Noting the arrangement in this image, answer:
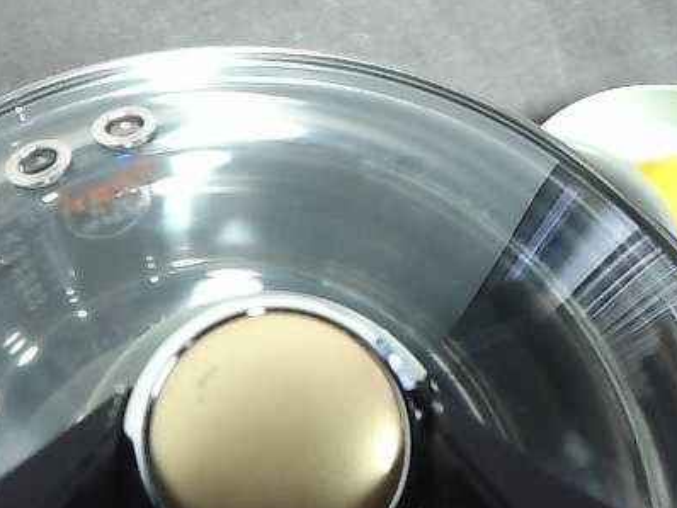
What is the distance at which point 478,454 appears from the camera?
103 mm

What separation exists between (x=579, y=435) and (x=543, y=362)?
18 mm

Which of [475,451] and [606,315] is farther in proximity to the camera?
[606,315]

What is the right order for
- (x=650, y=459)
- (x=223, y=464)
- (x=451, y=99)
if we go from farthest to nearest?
1. (x=451, y=99)
2. (x=650, y=459)
3. (x=223, y=464)

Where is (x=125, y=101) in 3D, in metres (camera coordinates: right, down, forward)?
(-0.051, -0.037, 0.182)

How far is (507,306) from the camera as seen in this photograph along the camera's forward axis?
189mm

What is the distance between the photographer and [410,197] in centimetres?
19.2

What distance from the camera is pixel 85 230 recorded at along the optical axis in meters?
0.184

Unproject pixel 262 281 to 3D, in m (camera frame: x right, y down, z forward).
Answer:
(-0.020, 0.007, 0.198)

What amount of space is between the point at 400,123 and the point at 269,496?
11.4cm

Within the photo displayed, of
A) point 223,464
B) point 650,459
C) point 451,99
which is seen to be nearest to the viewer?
point 223,464

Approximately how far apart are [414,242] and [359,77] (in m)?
0.043

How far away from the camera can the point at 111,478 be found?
0.340 feet

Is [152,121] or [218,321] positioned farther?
[152,121]

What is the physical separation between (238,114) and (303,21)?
0.260 meters

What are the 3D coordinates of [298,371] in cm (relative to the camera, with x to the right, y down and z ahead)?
(-0.6, 1.6, 10.7)

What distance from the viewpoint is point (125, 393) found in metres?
0.121

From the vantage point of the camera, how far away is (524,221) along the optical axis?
0.186 metres

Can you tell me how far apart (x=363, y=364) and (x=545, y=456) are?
0.093 m

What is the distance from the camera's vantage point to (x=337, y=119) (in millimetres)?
191

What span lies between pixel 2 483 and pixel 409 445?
0.053 m

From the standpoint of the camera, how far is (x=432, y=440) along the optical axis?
0.112 m
